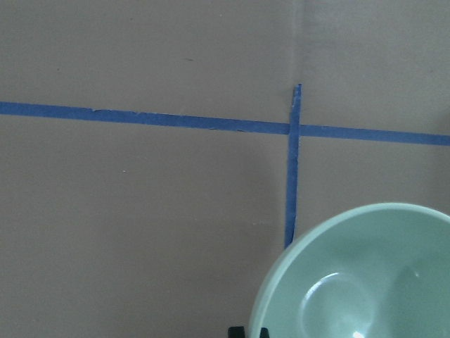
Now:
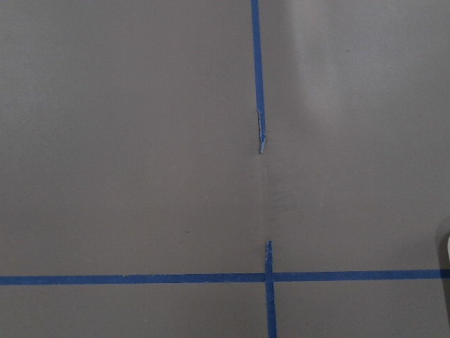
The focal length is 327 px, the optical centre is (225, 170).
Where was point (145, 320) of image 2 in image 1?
[126, 171]
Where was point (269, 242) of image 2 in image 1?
[299, 86]
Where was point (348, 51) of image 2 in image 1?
out of view
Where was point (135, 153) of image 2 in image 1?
out of view
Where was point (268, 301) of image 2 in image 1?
[290, 159]
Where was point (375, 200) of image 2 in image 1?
[429, 50]
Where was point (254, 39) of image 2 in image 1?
out of view
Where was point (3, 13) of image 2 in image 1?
out of view
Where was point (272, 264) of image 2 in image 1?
[299, 113]
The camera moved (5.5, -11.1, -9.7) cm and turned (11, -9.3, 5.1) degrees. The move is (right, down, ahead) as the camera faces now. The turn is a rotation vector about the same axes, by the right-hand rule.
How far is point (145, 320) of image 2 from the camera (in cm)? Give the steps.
Same point in image 1: (126, 171)
Lens distortion: small
With the camera's turn undone = (126, 171) rotated by (-11, 9.3, -5.1) degrees = (184, 240)
Shift in y = 240 - 320 = -80 px
Pixels from centre = 240 - 170 = 70 px
Depth = (focal length * move down - pixels from centre * move ahead) / shift = (327 * (-11.1) - 70 * (-9.7)) / (-80) = (-3629.7 - (-679)) / (-80) = -2950.7 / (-80) = 36.9 cm
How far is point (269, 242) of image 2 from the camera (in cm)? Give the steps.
Same point in image 1: (299, 86)
Lens distortion: small
With the camera's turn undone = (299, 86) rotated by (-11, 9.3, -5.1) degrees = (349, 139)
Shift in y = 139 - 242 = -103 px
Pixels from centre = 139 - 170 = -31 px
Depth = (focal length * move down - pixels from centre * move ahead) / shift = (327 * (-11.1) - (-31) * (-9.7)) / (-103) = (-3629.7 - 300.7) / (-103) = -3930.4 / (-103) = 38.2 cm
